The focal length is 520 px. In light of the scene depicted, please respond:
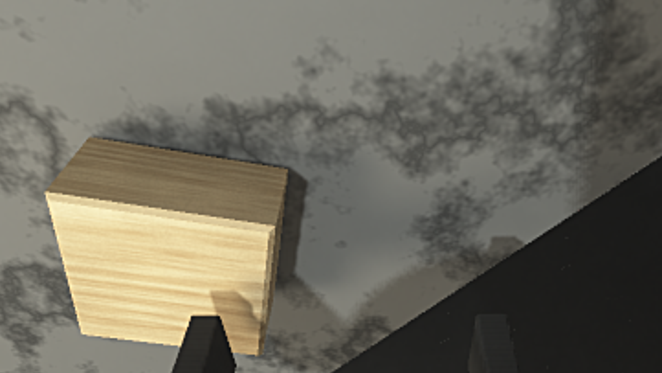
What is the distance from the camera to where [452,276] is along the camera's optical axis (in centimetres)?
17.7

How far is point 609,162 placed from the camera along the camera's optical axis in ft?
0.479

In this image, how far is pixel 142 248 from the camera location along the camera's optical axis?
0.139m

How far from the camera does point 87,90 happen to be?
14.5 centimetres

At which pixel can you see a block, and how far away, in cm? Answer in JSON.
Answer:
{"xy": [167, 241], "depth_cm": 13.7}

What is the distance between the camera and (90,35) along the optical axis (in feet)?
0.446

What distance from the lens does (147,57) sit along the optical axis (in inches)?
5.44

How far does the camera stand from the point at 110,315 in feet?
0.511

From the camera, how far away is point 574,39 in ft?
0.415

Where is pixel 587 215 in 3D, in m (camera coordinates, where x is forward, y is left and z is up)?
(0.395, -0.203, -0.024)

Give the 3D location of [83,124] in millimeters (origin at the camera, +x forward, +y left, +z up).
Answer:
(151, 68, 17)
